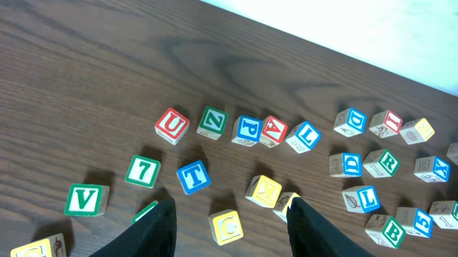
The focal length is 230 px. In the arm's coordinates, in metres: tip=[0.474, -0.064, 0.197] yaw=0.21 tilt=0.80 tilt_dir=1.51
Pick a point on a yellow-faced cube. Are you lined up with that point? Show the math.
Yellow-faced cube: at (225, 220)
Spot straight below the gripper: (184, 204)
Offset right in the picture ≈ 0.043 m
Offset up in the picture ≈ -0.016 m
Picture right, in the arm's axes = (cos(yaw), sin(yaw)) = (cos(0.21), sin(0.21)) = (0.978, 0.208)
Picture up, in the arm's axes = (-sin(yaw), cos(yaw)) = (-0.208, 0.978)
Move = offset right × picture right + offset up × picture up = 0.043 × (0.978, 0.208) + (-0.016) × (-0.208, 0.978) = (0.045, -0.007) m
New position = tip + move = (0.474, -0.064) + (0.045, -0.007) = (0.519, -0.071) m
Length of the move = √(0.045² + (-0.007)²) = 0.046 m
Lined up (within 0.02 m)? 0.046 ≥ 0.02, so no
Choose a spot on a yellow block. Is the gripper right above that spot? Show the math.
Yellow block: at (424, 128)
Spot straight below the gripper: (184, 204)
Offset right in the picture ≈ 0.369 m
Offset up in the picture ≈ 0.121 m
Picture right, in the arm's axes = (cos(yaw), sin(yaw)) = (cos(0.21), sin(0.21)) = (0.978, 0.208)
Picture up, in the arm's axes = (-sin(yaw), cos(yaw)) = (-0.208, 0.978)
Move = offset right × picture right + offset up × picture up = 0.369 × (0.978, 0.208) + 0.121 × (-0.208, 0.978) = (0.336, 0.195) m
New position = tip + move = (0.474, -0.064) + (0.336, 0.195) = (0.810, 0.131) m
Length of the move = √(0.336² + 0.195²) = 0.388 m
Lined up (within 0.02 m)? 0.388 ≥ 0.02, so no
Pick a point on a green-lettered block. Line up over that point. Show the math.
Green-lettered block: at (142, 175)
Spot straight below the gripper: (184, 204)
Offset right in the picture ≈ -0.050 m
Offset up in the picture ≈ 0.030 m
Picture right, in the arm's axes = (cos(yaw), sin(yaw)) = (cos(0.21), sin(0.21)) = (0.978, 0.208)
Picture up, in the arm's axes = (-sin(yaw), cos(yaw)) = (-0.208, 0.978)
Move = offset right × picture right + offset up × picture up = -0.050 × (0.978, 0.208) + 0.030 × (-0.208, 0.978) = (-0.055, 0.019) m
New position = tip + move = (0.474, -0.064) + (-0.055, 0.019) = (0.419, -0.045) m
Length of the move = √((-0.055)² + 0.019²) = 0.058 m
Lined up to begin with (within 0.02 m)? 0.058 ≥ 0.02, so no
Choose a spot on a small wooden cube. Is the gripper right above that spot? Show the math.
Small wooden cube: at (383, 229)
Spot straight below the gripper: (184, 204)
Offset right in the picture ≈ 0.259 m
Offset up in the picture ≈ -0.030 m
Picture right, in the arm's axes = (cos(yaw), sin(yaw)) = (cos(0.21), sin(0.21)) = (0.978, 0.208)
Picture up, in the arm's axes = (-sin(yaw), cos(yaw)) = (-0.208, 0.978)
Move = offset right × picture right + offset up × picture up = 0.259 × (0.978, 0.208) + (-0.030) × (-0.208, 0.978) = (0.260, 0.025) m
New position = tip + move = (0.474, -0.064) + (0.260, 0.025) = (0.734, -0.039) m
Length of the move = √(0.260² + 0.025²) = 0.261 m
Lined up (within 0.02 m)? 0.261 ≥ 0.02, so no
